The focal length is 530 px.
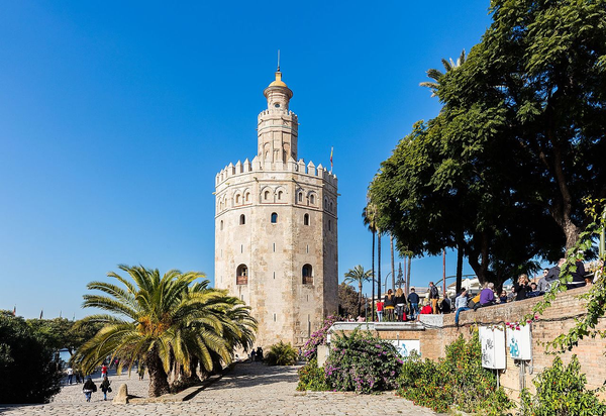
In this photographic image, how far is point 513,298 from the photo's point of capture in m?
13.7

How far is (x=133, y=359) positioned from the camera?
16.0 m

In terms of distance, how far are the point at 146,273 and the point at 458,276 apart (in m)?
13.1

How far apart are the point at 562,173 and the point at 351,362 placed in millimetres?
8769

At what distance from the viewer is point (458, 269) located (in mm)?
22719

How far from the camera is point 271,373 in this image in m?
24.5

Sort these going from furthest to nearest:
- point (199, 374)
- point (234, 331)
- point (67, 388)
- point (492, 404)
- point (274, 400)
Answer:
point (67, 388), point (199, 374), point (234, 331), point (274, 400), point (492, 404)

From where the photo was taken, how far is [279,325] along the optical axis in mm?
36281

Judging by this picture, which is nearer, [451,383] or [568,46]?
[451,383]

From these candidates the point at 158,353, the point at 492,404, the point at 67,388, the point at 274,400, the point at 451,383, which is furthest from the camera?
the point at 67,388

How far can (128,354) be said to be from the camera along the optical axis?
52.9ft

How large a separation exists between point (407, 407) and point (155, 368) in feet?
28.0

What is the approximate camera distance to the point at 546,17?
550 inches

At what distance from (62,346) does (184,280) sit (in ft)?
146

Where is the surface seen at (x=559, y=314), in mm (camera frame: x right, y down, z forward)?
(3901, 1623, 8039)

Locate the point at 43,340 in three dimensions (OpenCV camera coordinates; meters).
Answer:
(-10.58, 5.42, 21.55)

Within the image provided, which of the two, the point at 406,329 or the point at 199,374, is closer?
the point at 406,329

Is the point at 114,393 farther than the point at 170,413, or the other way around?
the point at 114,393

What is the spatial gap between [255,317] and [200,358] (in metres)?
19.2

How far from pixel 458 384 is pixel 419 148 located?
32.6ft

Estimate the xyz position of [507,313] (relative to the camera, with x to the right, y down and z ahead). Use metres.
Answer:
(3.89, 2.01, 10.05)

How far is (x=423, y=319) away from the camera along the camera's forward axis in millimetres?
14734

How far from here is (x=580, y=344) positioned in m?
7.51
